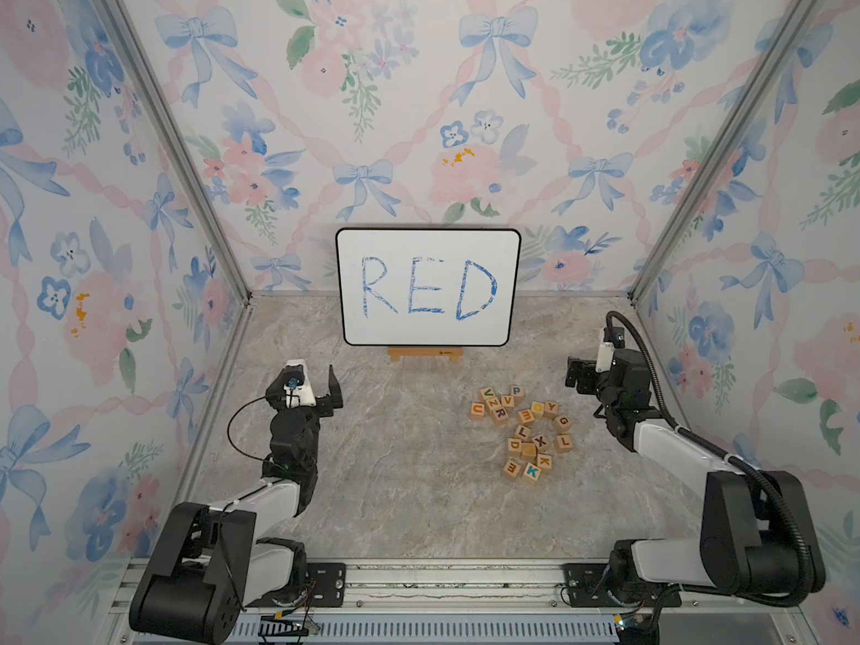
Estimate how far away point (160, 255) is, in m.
0.88
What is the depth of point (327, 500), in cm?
86.2
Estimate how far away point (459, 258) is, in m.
0.95
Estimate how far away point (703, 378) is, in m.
0.99
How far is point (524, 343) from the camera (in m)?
1.13
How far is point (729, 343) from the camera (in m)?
0.91
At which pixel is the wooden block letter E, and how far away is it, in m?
(512, 468), 0.875 m
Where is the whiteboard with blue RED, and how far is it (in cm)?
(398, 287), 98.4 cm
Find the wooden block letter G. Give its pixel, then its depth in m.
(563, 423), 0.942 m
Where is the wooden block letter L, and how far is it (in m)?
(564, 442), 0.912 m
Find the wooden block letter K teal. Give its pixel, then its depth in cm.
(530, 473), 86.5 cm
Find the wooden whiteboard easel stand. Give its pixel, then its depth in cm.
(454, 353), 104.1 cm
